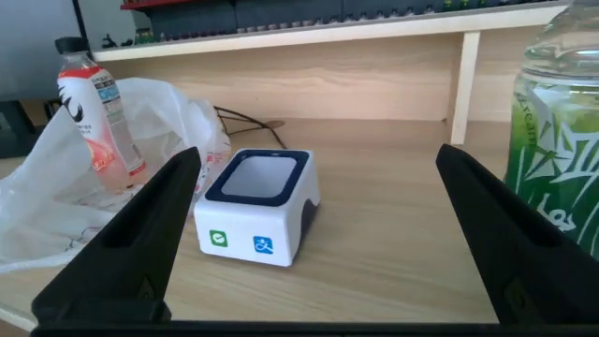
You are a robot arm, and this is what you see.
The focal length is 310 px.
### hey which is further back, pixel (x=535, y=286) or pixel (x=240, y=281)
pixel (x=240, y=281)

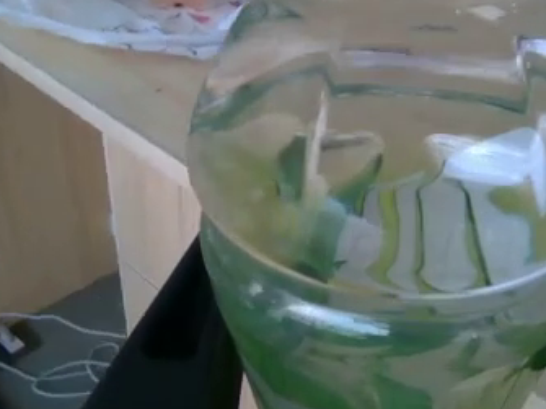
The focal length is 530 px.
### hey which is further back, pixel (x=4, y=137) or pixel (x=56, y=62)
pixel (x=4, y=137)

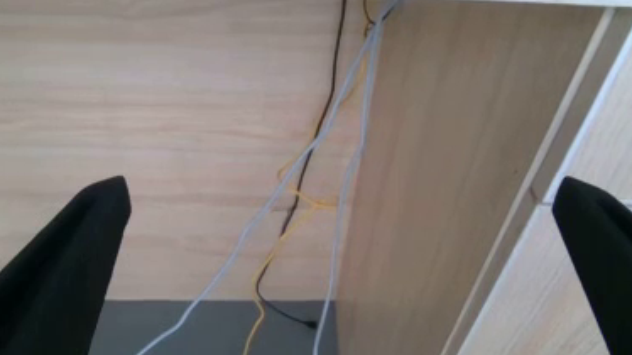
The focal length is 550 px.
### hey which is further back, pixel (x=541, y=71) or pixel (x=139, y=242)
pixel (x=139, y=242)

